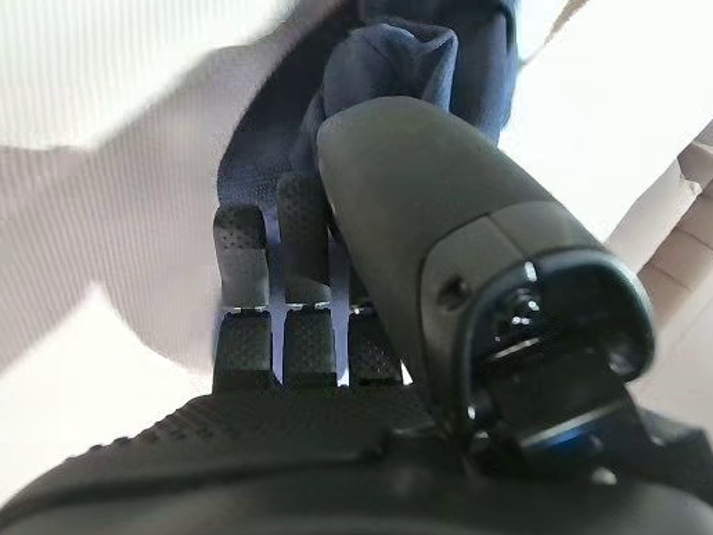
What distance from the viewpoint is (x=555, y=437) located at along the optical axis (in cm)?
5.1

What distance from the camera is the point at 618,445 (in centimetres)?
5.3

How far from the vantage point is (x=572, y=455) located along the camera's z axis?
5.2cm

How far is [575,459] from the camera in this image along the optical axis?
5.2cm

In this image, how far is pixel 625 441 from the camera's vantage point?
0.053 meters

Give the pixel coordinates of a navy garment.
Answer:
(447, 35)
